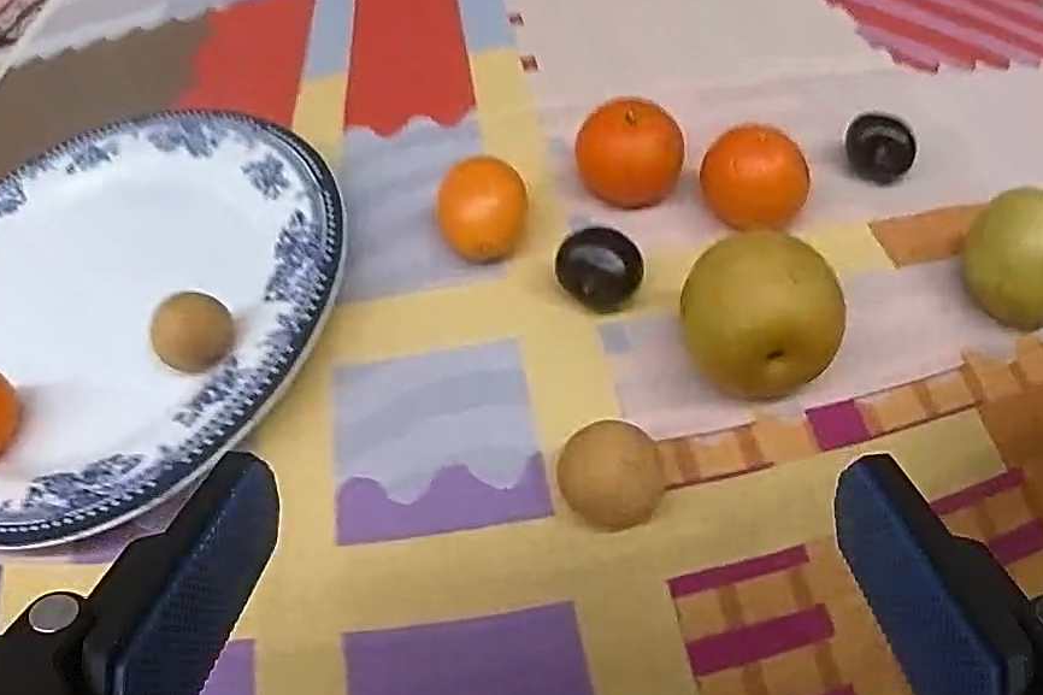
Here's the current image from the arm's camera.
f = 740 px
Q1. To pan the camera from the round orange fruit at (755, 181) toward the glossy orange at (481, 196), which way should it turn, left or right?
(1) left
(2) right
A1. 1

Q2. If a caption for this image read 'the round orange fruit at (755, 181) is on the right, the glossy orange at (481, 196) is on the left', would the caption contain an error?
(1) yes
(2) no
A2. 2

Q3. Would the plate at (46, 278) mostly fit inside a crop of the image's left half?
(1) yes
(2) no
A3. 1

Q4. Suppose a camera move to centre the plate at (46, 278) is too small. Which side of centre will the plate at (46, 278) still be on, left or right?
(1) right
(2) left
A4. 2

